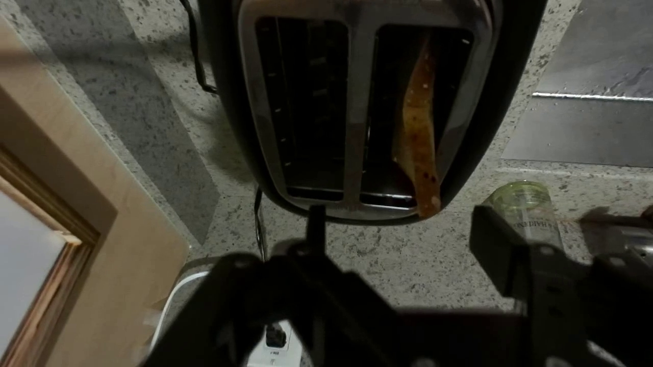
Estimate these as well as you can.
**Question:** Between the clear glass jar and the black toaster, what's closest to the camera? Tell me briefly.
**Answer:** Pretty sure it's the black toaster.

